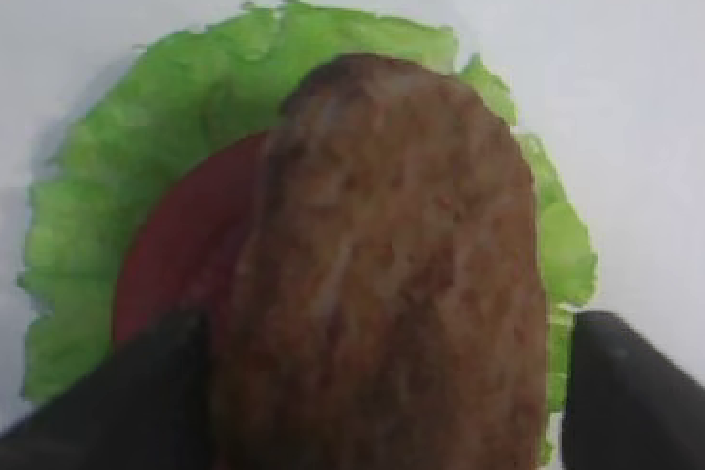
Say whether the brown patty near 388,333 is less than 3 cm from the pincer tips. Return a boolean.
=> true
